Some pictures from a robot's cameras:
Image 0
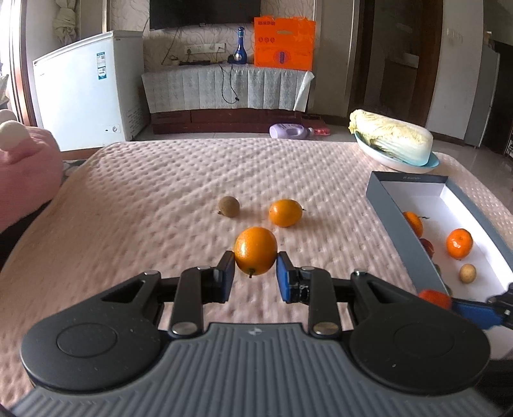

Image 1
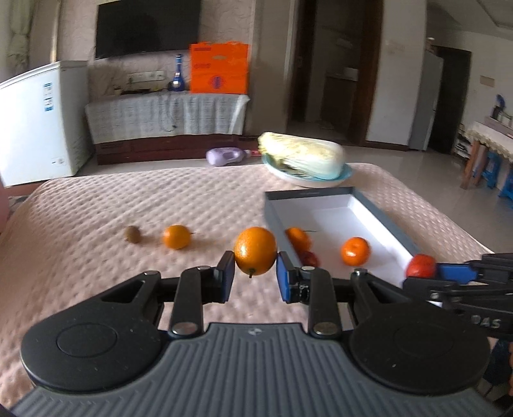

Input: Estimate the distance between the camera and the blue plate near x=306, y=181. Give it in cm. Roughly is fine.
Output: Approximately 46 cm
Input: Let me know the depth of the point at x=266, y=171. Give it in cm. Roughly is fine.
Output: Approximately 54 cm
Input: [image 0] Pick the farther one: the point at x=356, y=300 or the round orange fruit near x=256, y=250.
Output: The round orange fruit near x=256, y=250
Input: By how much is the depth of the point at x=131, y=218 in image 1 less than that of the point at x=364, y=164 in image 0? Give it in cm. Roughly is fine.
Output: 7 cm
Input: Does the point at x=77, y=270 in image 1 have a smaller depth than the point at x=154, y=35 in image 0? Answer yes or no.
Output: Yes
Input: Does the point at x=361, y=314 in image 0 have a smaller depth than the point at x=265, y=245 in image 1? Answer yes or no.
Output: Yes
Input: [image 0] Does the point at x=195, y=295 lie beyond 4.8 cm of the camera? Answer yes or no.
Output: Yes
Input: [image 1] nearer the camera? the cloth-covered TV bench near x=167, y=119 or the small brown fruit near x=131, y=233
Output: The small brown fruit
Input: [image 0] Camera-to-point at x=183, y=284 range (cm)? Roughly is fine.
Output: Approximately 9 cm
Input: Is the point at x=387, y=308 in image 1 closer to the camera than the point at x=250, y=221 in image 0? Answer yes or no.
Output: Yes
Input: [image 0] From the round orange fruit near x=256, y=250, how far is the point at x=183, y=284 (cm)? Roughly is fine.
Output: Approximately 7 cm
